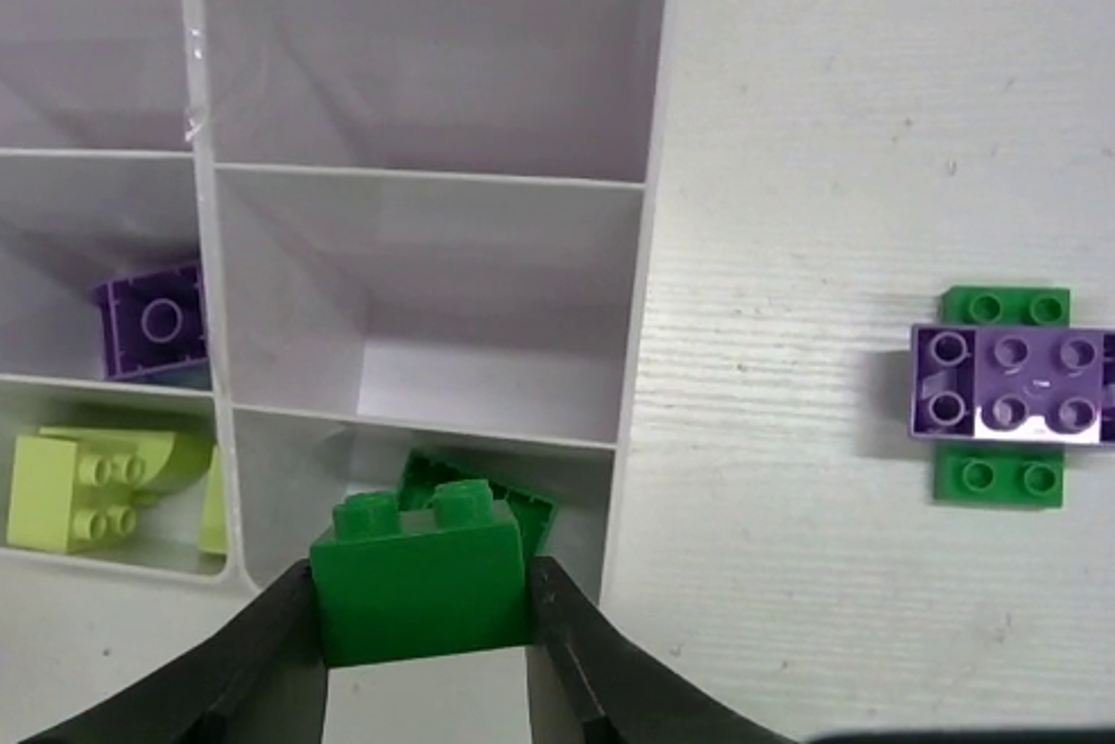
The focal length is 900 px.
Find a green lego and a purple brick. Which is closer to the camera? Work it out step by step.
Green lego: at (419, 582), depth ≈ 13.3 cm
Purple brick: at (152, 315), depth ≈ 27.2 cm
Comparison: 13.3 < 27.2
Closer: green lego
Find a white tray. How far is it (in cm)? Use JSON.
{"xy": [383, 116], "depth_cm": 25.6}
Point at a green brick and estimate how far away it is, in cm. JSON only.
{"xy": [1003, 478], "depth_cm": 25.3}
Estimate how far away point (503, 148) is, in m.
0.271
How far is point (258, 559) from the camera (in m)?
0.237
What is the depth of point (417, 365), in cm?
29.6
